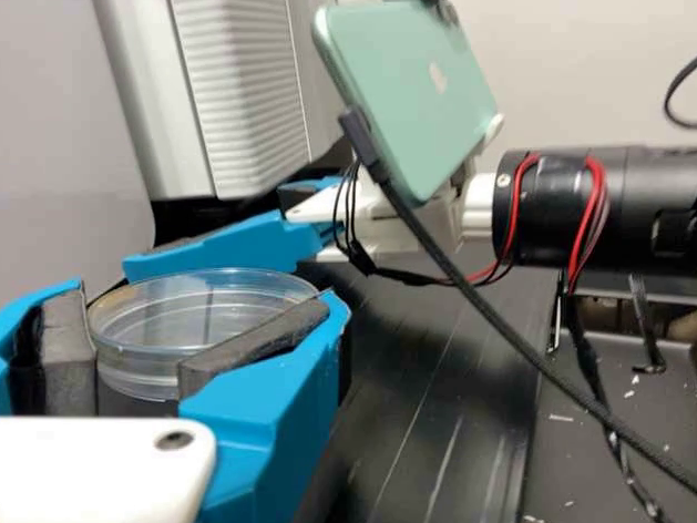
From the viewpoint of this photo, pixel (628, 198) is 0.203 m away.
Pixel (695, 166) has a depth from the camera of 0.196 m.
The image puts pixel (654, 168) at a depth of 0.202 m.
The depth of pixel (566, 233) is 0.217 m.
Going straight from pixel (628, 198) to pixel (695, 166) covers 0.026 m.
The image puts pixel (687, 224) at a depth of 0.194 m.
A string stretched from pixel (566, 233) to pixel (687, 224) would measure 0.043 m.
